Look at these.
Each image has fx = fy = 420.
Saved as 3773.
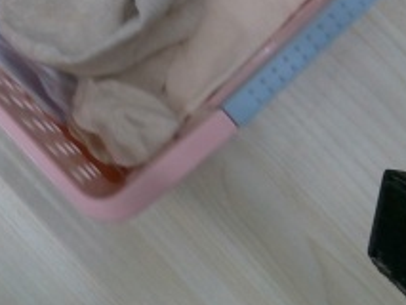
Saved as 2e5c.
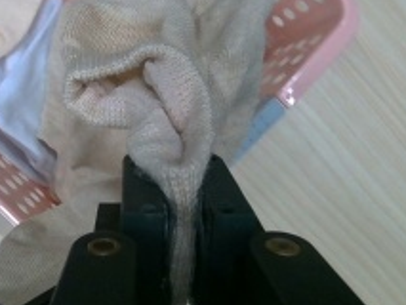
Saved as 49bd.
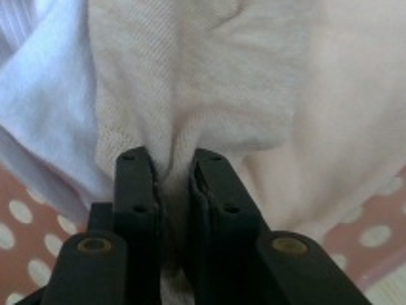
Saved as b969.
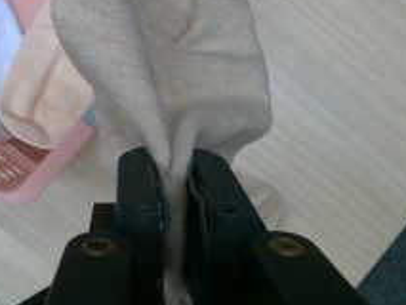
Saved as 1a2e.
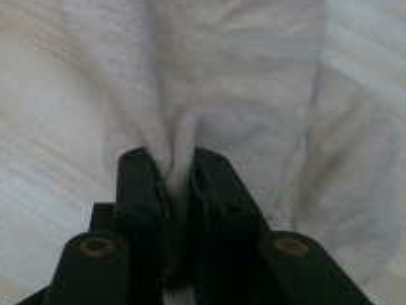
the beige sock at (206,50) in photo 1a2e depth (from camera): 0.094 meters.
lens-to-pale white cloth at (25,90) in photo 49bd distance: 0.088 meters.
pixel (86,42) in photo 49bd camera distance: 0.094 meters.
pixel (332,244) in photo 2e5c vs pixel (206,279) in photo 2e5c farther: Pixel (332,244) in photo 2e5c.
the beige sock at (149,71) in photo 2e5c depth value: 0.100 meters.
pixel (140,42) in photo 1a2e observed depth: 0.085 meters.
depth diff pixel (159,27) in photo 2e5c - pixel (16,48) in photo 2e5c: -0.133 meters.
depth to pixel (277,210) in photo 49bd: 0.146 meters.
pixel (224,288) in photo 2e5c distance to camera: 0.081 meters.
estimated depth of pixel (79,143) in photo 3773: 0.212 meters.
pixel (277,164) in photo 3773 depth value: 0.249 meters.
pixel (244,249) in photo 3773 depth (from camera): 0.246 meters.
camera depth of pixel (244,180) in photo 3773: 0.246 meters.
